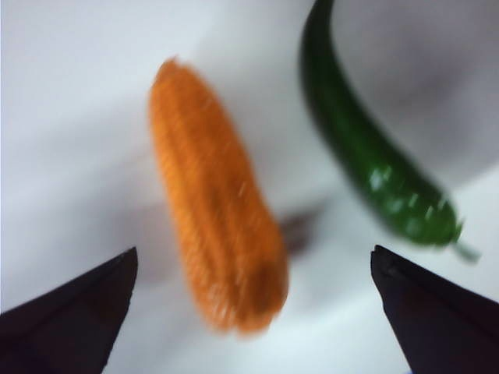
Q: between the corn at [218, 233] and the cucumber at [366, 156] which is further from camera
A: the cucumber
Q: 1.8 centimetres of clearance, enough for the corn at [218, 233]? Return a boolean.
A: false
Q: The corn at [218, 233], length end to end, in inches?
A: 5.2 inches
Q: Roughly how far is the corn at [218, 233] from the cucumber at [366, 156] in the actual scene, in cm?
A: 8.8 centimetres
